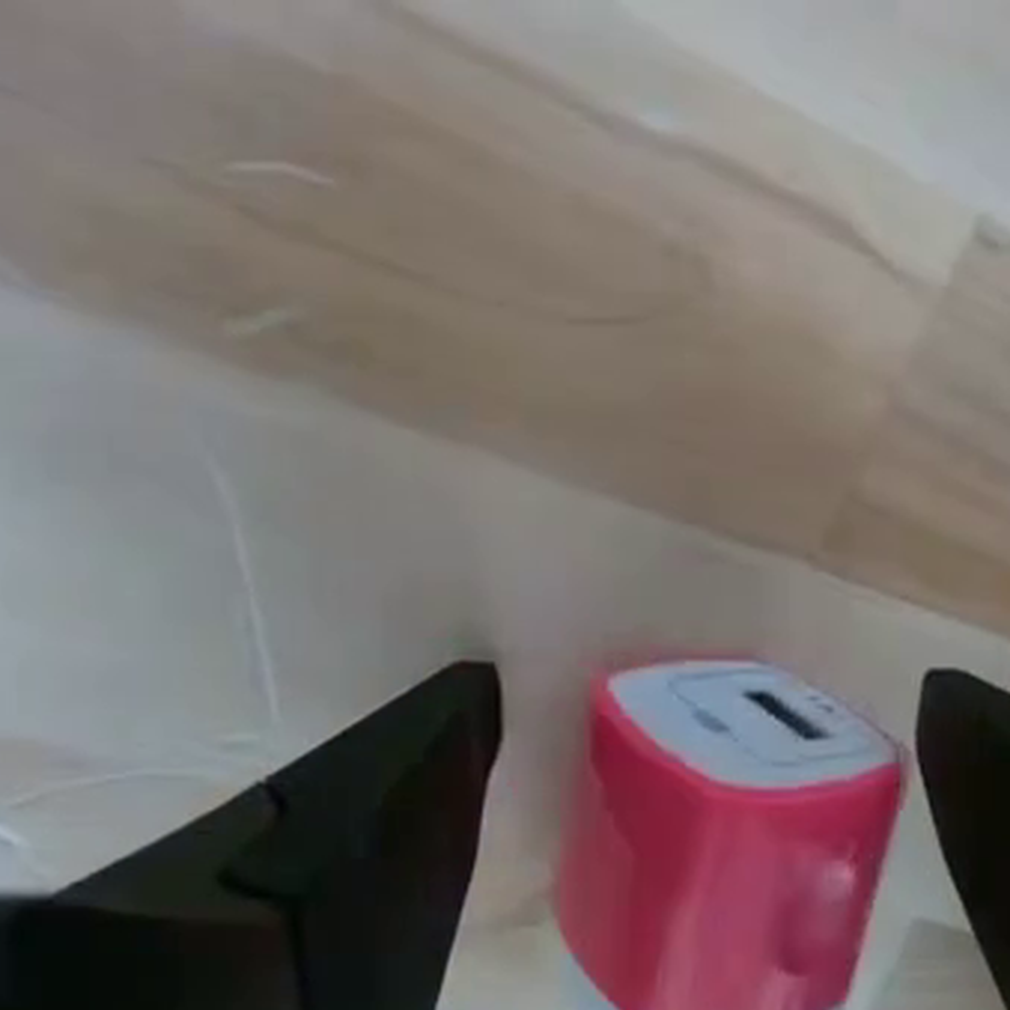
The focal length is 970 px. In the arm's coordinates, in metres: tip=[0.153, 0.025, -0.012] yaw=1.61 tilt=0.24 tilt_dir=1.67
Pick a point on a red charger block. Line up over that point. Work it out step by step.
Red charger block: at (743, 779)
Where the gripper would land: (705, 707)
Gap right in the picture ≈ -0.004 m
Gap up in the picture ≈ 0.005 m, after correcting for the viewing angle (in raw pixels, the point is below the landing spot)
Picture right, in the arm's axes = (cos(yaw), sin(yaw)) = (cos(1.61), sin(1.61)) = (-0.039, 0.999)
Picture up, in the arm's axes = (-sin(yaw), cos(yaw)) = (-0.999, -0.039)
Move = gap right × picture right + gap up × picture up = -0.004 × (-0.039, 0.999) + 0.005 × (-0.999, -0.039) = (-0.005, -0.004) m
New position = tip + move = (0.153, 0.025) + (-0.005, -0.004) = (0.148, 0.021) m
Length of the move = √((-0.005)² + (-0.004)²) = 0.006 m
Already lined up (within 0.02 m)? 0.006 < 0.02, so yes
